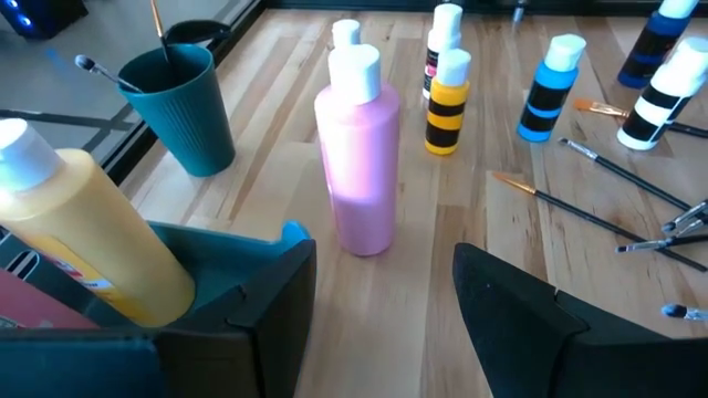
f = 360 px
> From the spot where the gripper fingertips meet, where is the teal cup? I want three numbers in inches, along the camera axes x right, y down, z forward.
[-6.1, -3.9, 7.1]
